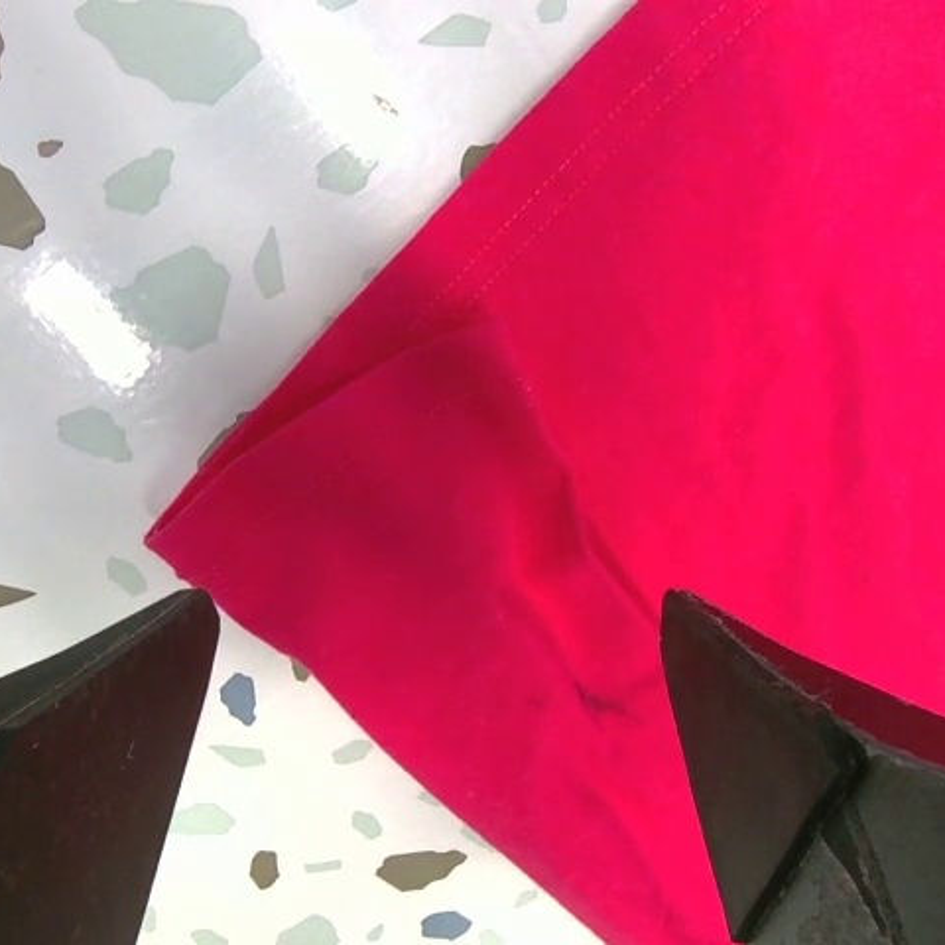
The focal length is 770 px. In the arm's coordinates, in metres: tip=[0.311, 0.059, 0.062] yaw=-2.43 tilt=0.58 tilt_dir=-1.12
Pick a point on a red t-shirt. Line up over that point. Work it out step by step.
Red t-shirt: at (485, 534)
Going straight down, the gripper lands at: (410, 519)
Offset right in the image: about 0.020 m
Offset up in the image: about -0.006 m
Image right, in the arm's axes = (cos(yaw), sin(yaw)) = (cos(-2.43), sin(-2.43)) = (-0.757, -0.653)
Image up, in the arm's axes = (-sin(yaw), cos(yaw)) = (0.653, -0.757)
Move = offset right * image right + offset up * image up = 0.020 * (-0.757, -0.653) + (-0.006) * (0.653, -0.757) = (-0.019, -0.009) m
Target = tip + move = (0.311, 0.059) + (-0.019, -0.009) = (0.292, 0.050) m
Distance to move = sqrt((-0.019)^2 + (-0.009)^2) = 0.021 m
Already lined up (within 0.02 m)? 0.021 >= 0.02, so no
